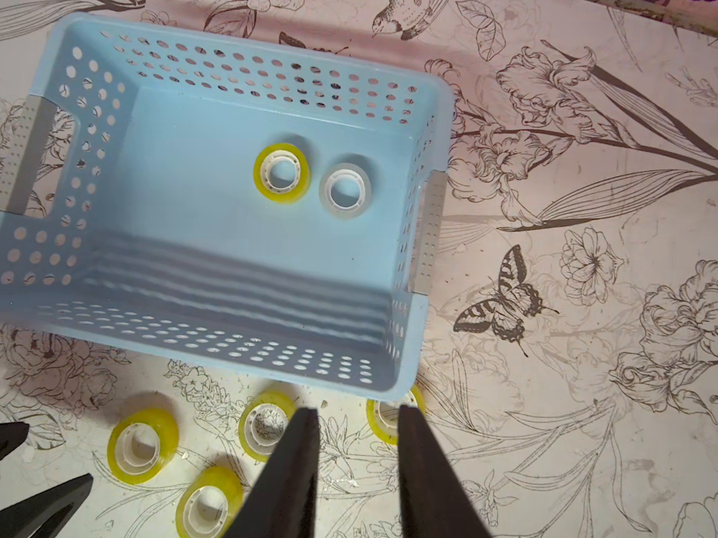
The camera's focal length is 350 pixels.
Operator: Can you tell how far the yellow roll at pixel (281, 173) is from the camera?
[A] 3.35 m [B] 1.54 m [C] 0.32 m [D] 0.71 m
Robot: C
Operator: Is the colourless roll at pixel (345, 189) within a radius of 0.5 m around the gripper fingertips?
[A] Yes [B] No
Robot: A
Operator: Is the yellow roll at pixel (281, 173) right of the gripper or left of it?
[A] right [B] left
Robot: B
